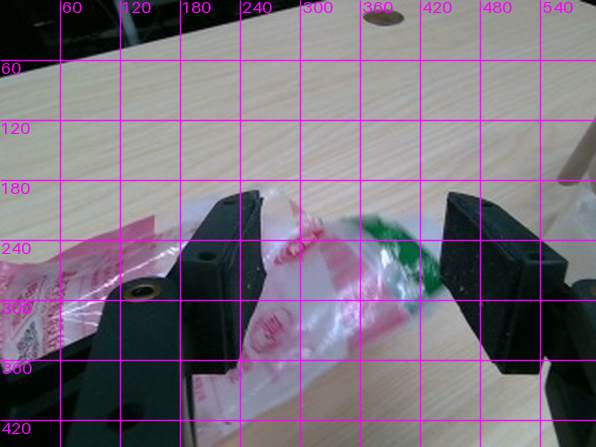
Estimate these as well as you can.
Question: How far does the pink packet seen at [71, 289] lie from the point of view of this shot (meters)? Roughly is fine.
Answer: 0.19

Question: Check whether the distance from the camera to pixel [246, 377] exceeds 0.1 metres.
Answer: yes

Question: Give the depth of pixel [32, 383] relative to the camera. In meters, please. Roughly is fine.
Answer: 0.07

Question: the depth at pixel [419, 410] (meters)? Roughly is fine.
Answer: 0.19

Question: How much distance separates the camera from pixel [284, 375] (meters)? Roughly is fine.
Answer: 0.16

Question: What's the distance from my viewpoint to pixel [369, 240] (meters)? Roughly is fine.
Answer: 0.19

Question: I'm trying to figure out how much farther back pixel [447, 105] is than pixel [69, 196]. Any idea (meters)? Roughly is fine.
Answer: 0.05

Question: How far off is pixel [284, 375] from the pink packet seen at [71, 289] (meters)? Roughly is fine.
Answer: 0.10

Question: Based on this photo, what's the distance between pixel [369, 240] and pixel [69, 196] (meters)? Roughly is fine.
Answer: 0.23

